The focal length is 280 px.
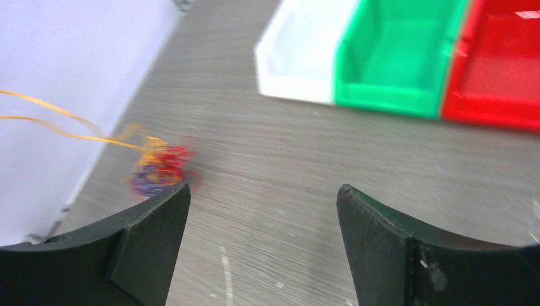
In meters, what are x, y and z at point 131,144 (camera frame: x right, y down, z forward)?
(-0.286, -0.026, 0.580)

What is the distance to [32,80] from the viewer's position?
57.0cm

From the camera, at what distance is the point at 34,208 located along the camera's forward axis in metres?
0.612

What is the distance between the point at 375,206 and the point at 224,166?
0.346 m

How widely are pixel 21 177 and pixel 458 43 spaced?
0.792 meters

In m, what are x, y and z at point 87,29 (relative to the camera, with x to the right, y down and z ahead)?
(-0.419, -0.298, 0.637)

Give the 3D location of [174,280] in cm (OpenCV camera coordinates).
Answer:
(-12.9, 17.3, 38.4)

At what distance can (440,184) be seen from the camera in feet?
0.942

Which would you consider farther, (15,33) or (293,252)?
(15,33)

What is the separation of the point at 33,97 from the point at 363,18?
66.1 cm

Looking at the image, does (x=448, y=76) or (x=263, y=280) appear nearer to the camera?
(x=448, y=76)

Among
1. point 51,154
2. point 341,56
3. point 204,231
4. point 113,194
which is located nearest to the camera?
point 341,56

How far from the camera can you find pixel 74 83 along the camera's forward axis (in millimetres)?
634

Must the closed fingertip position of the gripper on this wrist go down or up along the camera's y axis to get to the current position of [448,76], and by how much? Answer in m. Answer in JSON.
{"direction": "up", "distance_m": 0.096}

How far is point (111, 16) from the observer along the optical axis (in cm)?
67.6

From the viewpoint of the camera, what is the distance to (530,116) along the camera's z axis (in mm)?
246

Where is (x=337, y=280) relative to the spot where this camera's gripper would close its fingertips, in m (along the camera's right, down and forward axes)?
(0.079, 0.114, 0.142)

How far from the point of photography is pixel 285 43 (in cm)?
42.6

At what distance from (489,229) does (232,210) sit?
292mm

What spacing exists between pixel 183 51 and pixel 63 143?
13.85 inches

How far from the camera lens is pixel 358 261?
11.5 centimetres

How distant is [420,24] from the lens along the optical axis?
38.1cm

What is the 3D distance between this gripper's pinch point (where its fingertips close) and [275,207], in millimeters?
220

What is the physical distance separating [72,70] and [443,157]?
0.747 metres

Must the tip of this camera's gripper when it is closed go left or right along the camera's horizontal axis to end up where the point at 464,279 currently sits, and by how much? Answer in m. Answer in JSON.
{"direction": "right", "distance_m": 0.042}

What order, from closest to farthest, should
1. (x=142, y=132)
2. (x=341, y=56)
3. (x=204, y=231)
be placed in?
(x=341, y=56) < (x=204, y=231) < (x=142, y=132)

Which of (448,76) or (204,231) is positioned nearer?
(448,76)
